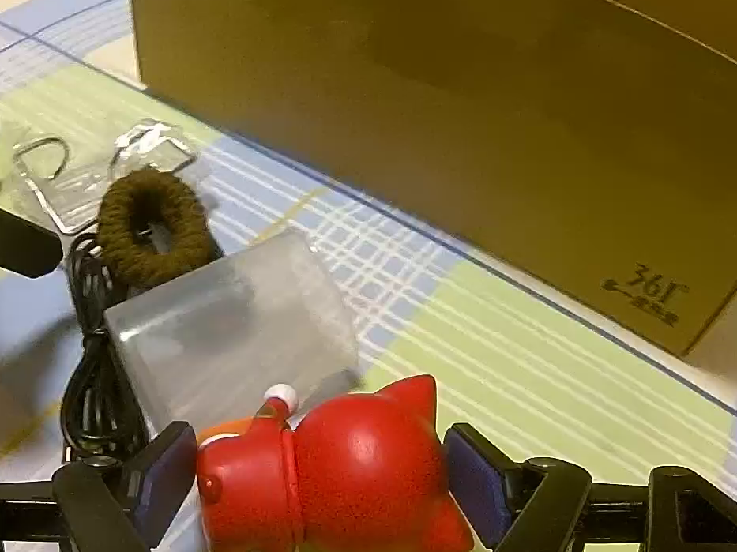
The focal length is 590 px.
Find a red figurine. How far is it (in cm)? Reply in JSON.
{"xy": [355, 482], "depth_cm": 11.9}
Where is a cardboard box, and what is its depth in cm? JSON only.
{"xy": [521, 69], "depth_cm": 19.5}
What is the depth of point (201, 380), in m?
0.180
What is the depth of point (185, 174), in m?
0.286
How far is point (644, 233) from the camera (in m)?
0.205
